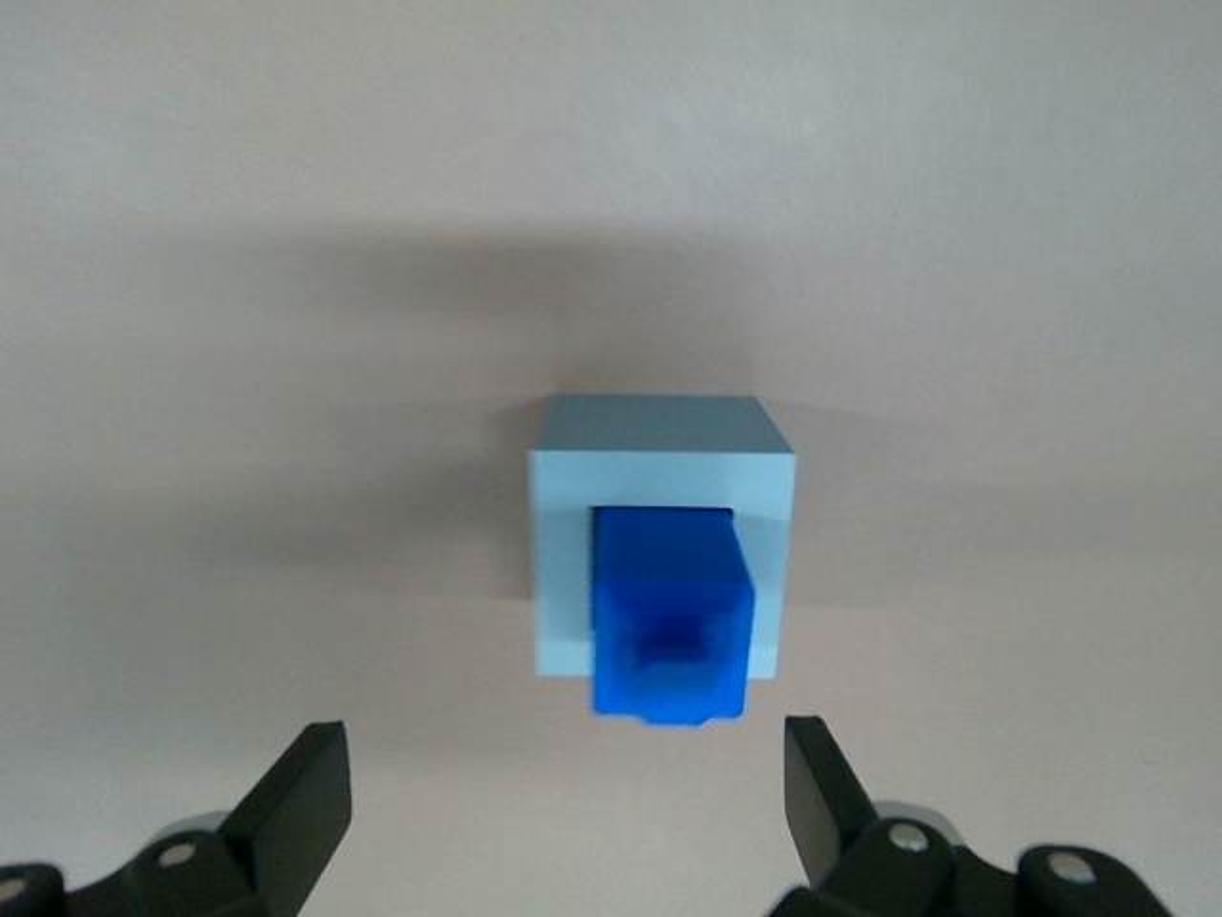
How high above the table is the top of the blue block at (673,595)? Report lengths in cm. The top of the blue block at (673,595) is 13.8 centimeters above the table.
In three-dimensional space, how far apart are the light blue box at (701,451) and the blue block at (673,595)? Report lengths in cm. The real-world distance between the light blue box at (701,451) and the blue block at (673,595) is approximately 6.1 centimeters.
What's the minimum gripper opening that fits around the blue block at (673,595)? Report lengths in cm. To grasp the blue block at (673,595), the gripper must open about 4.5 centimeters.
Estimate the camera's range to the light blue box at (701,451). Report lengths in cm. The light blue box at (701,451) has a depth from the camera of 25.2 centimeters.
